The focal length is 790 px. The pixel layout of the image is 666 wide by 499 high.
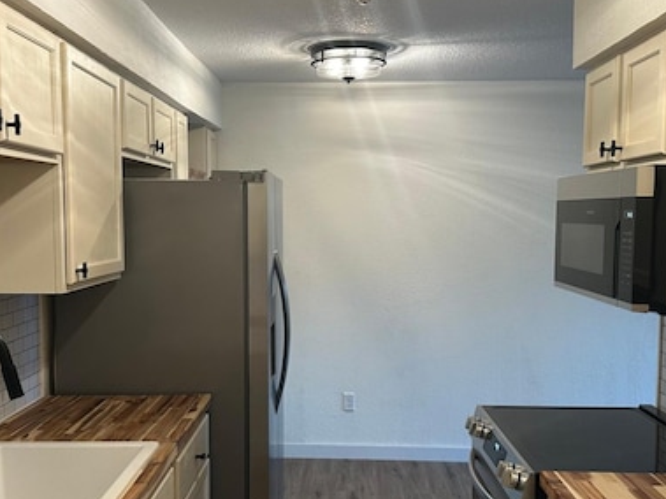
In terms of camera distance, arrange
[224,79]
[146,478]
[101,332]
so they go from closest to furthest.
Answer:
[146,478] < [101,332] < [224,79]

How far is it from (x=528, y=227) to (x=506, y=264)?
0.26 metres

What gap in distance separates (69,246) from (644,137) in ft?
5.51

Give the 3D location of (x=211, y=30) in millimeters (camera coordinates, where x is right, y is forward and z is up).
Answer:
(-518, 3381, 930)

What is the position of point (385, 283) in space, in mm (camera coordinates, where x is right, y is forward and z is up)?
(324, 4869, -214)

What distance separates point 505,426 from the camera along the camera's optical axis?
262 centimetres

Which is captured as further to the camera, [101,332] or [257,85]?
[257,85]

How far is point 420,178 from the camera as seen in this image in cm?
484

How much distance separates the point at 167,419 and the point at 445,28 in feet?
6.58

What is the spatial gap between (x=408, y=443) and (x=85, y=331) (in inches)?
103

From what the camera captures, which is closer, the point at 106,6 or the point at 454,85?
the point at 106,6

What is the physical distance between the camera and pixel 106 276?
8.77 feet

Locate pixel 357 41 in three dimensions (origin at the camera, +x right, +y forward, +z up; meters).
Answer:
(0.11, 3.66, 0.95)

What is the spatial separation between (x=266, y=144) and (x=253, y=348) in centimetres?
216

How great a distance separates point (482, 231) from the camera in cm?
485

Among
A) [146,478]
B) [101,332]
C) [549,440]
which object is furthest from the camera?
[101,332]

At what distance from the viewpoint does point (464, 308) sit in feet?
16.0

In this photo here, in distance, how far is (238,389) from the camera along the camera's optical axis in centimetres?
297

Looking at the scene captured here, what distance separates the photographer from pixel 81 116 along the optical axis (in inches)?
91.6

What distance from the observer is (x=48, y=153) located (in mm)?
2105

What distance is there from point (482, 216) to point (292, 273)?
121 centimetres

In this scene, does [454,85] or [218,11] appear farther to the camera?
[454,85]

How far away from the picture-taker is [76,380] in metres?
2.95
